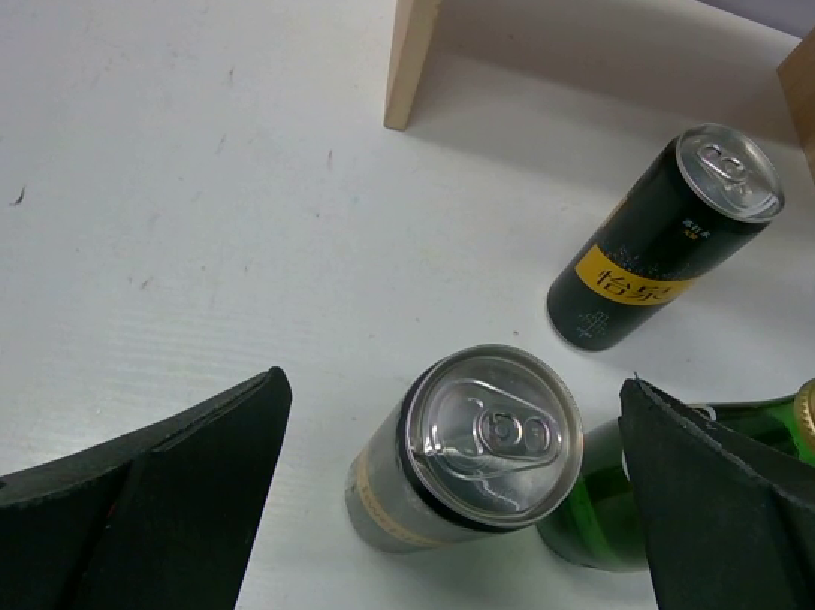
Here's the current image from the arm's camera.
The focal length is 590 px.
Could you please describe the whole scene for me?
A gripper with two dark fingers reaches over a white surface with a few small marks on it. A silver can stands near the fingers beside a green bottle, and a dark can with a yellow band stands farther back. Parts of light wooden pieces are visible at the top and right edges.
Checking alignment with the dark can seen at column 664, row 242: does the arm go left or right?
Right for the dark can seen at column 664, row 242.
Would the gripper still be short of the dark can seen at column 664, row 242 after advancing 20 centimeters in the direction it points? Write 1 for yes and 0 for no.
0
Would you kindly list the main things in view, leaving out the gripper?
Two cans, a green bottle, wooden pieces
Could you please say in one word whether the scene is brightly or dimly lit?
Brightly
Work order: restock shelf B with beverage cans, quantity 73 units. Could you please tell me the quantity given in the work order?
73 units
